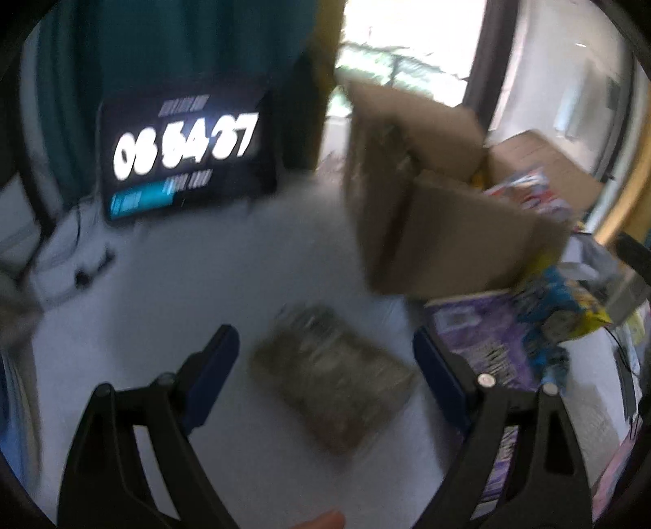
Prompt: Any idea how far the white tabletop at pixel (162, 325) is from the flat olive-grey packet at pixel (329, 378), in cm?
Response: 14.9 cm

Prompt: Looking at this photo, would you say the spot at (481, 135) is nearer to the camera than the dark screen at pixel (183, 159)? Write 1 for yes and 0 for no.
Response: 0

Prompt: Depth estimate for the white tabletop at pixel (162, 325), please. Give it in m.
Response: 0.180 m

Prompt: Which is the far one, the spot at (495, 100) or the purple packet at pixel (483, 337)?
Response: the spot at (495, 100)

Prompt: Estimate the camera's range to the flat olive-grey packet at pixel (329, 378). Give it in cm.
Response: 14.8 cm

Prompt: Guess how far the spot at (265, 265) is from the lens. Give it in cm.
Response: 25.0 cm

